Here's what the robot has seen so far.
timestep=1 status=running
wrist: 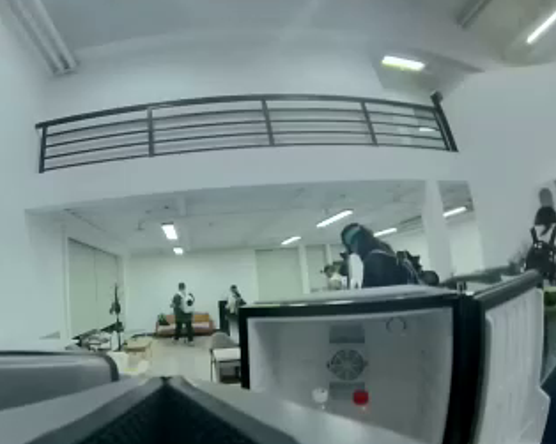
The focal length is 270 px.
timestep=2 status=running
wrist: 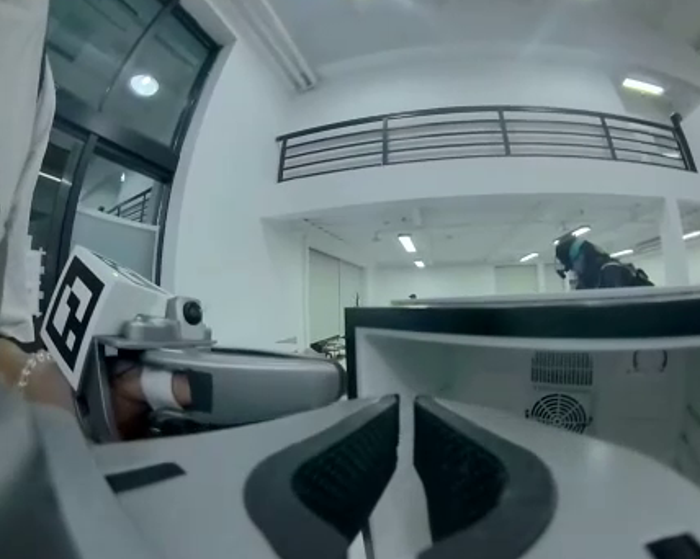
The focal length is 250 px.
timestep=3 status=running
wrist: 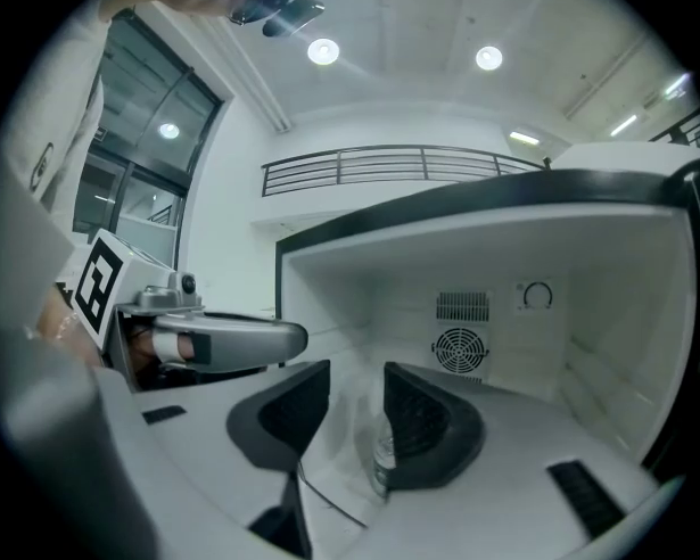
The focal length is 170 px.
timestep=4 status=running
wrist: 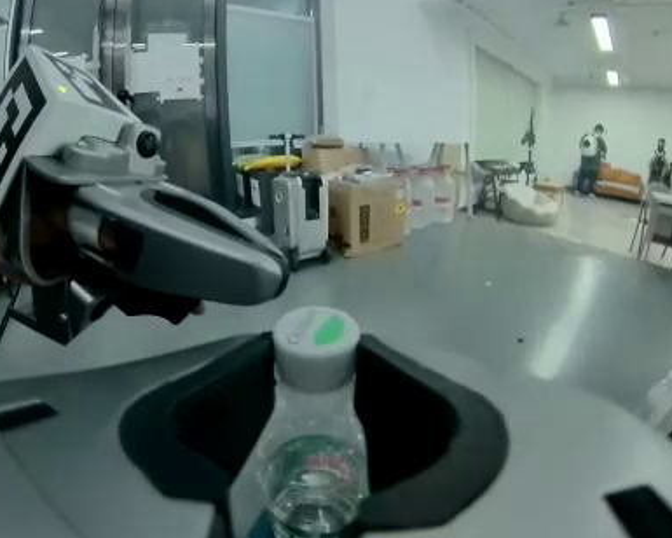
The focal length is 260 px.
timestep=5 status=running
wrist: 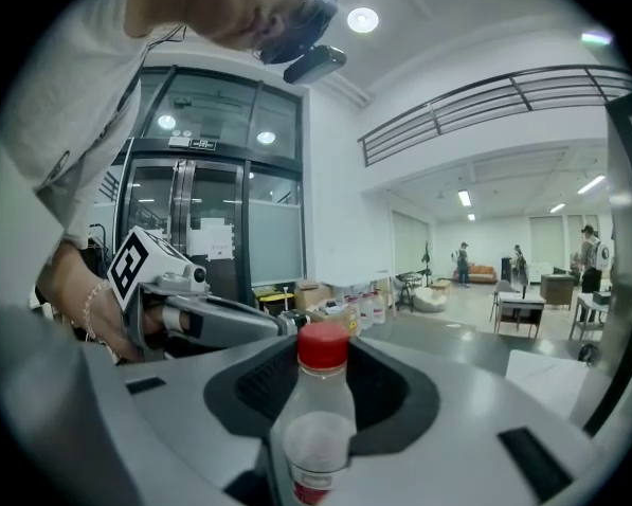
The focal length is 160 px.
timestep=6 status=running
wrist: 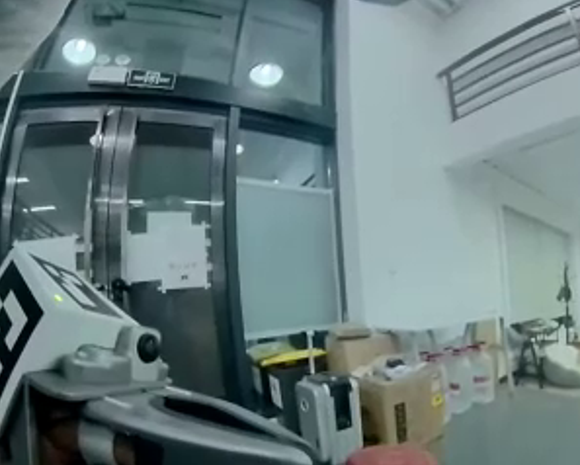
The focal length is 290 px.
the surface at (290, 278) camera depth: 2.48 metres.
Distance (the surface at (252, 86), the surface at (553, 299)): 5.87 metres.
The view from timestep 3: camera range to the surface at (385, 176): 2.73 metres.
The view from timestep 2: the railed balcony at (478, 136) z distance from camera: 2.58 metres.
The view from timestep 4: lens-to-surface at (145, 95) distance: 1.38 metres.
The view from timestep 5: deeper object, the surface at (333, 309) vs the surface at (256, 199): The surface at (256, 199).
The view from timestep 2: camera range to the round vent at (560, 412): 0.24 metres.
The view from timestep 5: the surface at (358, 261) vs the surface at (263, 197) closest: The surface at (263, 197).
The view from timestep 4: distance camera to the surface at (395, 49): 2.04 metres.
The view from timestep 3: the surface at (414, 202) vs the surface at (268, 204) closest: The surface at (414, 202).
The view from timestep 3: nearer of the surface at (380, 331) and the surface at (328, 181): The surface at (380, 331).
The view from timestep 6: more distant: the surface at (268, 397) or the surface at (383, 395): The surface at (268, 397).
